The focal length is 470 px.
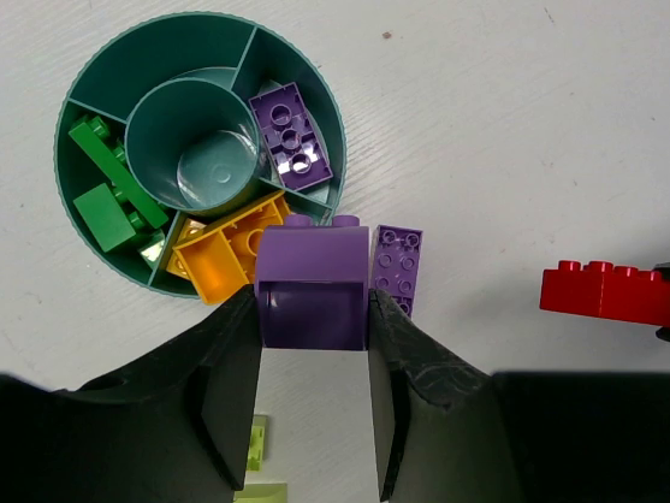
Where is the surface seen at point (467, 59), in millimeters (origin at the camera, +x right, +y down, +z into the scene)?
(99, -143, 350)

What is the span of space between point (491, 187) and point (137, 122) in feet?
0.814

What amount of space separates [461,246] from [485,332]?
67 mm

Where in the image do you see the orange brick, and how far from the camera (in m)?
[227, 247], 0.215 m

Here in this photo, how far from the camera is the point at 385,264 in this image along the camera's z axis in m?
0.325

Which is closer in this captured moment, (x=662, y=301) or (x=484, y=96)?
(x=662, y=301)

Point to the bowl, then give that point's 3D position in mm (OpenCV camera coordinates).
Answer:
[161,55], at (-100, -113, 270)

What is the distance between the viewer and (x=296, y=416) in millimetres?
340

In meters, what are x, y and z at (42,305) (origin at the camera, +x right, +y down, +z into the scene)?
(-0.203, 0.037, 0.325)

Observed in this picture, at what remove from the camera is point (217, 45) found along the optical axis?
27.5cm

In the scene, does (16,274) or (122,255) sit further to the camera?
(16,274)

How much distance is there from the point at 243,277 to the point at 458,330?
19.5 cm

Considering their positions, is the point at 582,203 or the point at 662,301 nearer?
the point at 662,301

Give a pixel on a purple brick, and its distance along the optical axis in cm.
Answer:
(313, 284), 14.4 cm

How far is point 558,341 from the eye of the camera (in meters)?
0.357

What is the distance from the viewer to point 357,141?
343 millimetres

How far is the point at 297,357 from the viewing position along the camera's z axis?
34.0 cm

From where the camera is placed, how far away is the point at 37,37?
1.062ft

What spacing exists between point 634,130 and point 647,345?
0.547ft

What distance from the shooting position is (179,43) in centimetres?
26.7
